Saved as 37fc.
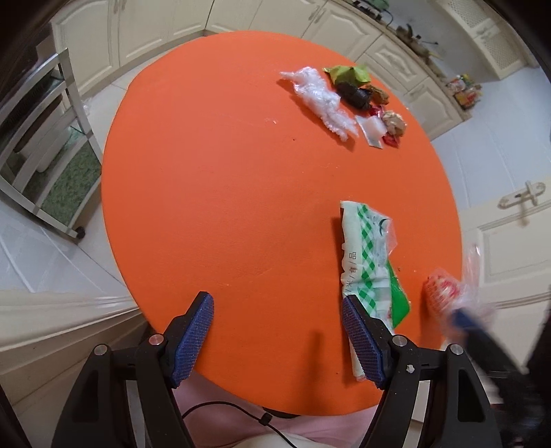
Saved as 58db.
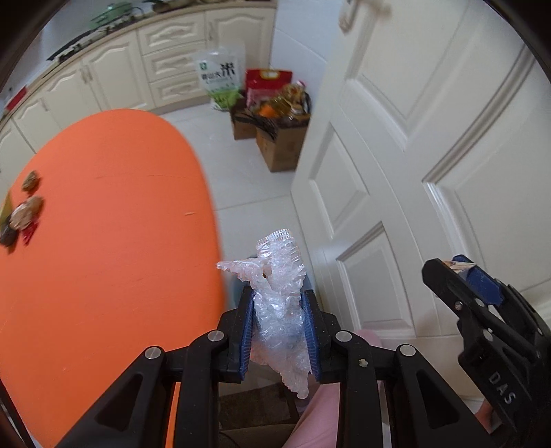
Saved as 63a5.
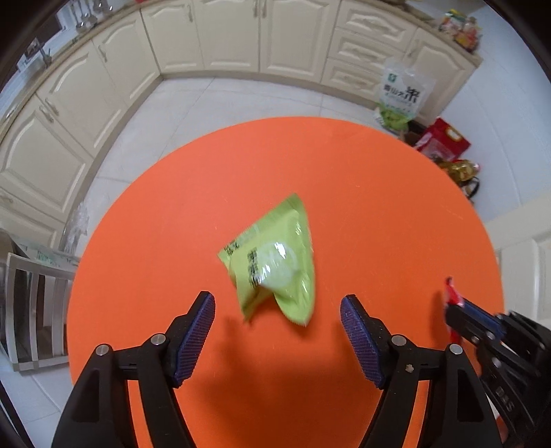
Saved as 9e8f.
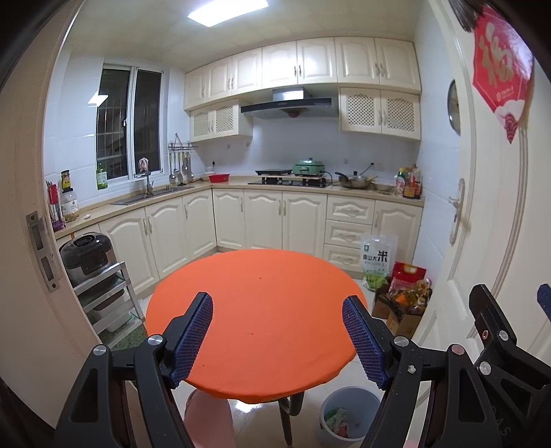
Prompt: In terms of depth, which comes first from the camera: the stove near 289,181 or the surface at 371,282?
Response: the surface at 371,282

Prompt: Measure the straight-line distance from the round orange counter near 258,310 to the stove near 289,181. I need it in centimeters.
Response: 178.6 cm

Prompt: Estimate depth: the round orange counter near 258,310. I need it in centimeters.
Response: 43.4 cm

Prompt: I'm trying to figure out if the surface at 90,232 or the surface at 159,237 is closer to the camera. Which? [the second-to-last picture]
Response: the surface at 159,237

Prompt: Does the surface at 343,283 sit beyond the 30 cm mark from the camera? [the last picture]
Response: yes

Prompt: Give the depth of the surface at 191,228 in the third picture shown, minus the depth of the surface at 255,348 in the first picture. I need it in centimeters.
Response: 5.4 cm

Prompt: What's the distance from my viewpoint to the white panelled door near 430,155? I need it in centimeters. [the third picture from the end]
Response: 24.5 cm

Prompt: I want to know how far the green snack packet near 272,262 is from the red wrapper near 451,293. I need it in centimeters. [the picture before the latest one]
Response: 15.9 cm

